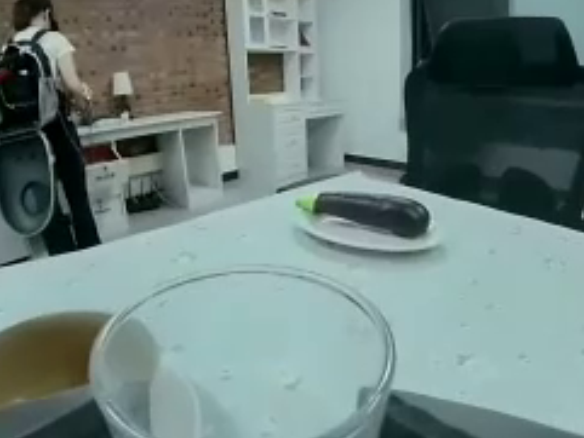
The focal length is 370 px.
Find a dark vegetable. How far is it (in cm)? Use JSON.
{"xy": [391, 214], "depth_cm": 39.9}
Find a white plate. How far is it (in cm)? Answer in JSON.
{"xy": [333, 231], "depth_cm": 41.9}
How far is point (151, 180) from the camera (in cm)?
303.6
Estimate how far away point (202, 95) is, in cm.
334.6
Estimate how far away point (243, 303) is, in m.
0.097
